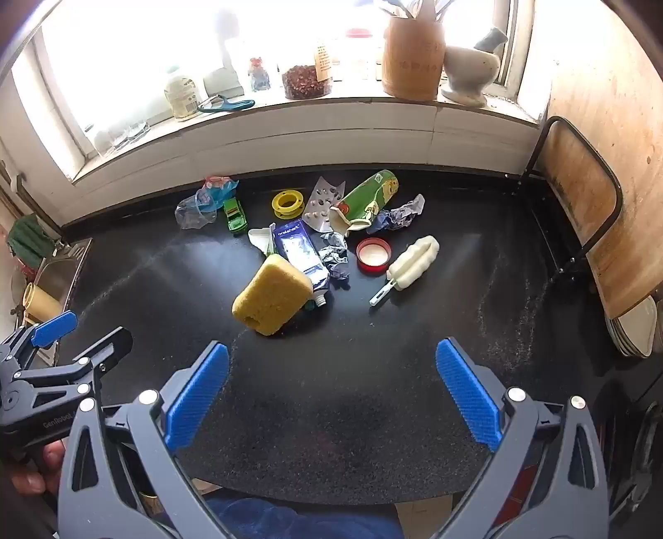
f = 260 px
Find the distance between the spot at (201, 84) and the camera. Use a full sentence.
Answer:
In this image, the depth of the spot at (201, 84) is roughly 31.9 cm.
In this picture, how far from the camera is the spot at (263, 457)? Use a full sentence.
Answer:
Judging by eye, the spot at (263, 457) is 24.8 cm from the camera.
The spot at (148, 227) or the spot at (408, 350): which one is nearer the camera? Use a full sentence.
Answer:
Of the spot at (148, 227) and the spot at (408, 350), the shallower in depth is the spot at (408, 350).
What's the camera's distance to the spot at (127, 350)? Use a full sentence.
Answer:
The spot at (127, 350) lies at roughly 12.3 cm from the camera.
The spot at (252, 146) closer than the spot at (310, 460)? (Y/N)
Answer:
N
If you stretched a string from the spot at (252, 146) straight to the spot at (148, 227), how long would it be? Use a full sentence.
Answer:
The Euclidean distance from the spot at (252, 146) to the spot at (148, 227) measures 31.8 cm.
